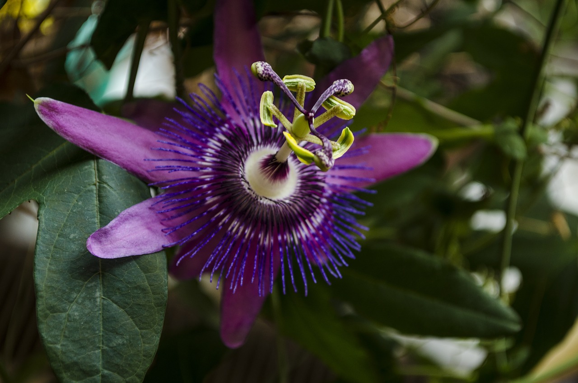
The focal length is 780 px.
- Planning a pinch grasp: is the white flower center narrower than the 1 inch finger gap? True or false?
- true
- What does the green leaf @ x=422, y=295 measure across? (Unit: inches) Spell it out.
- one inch
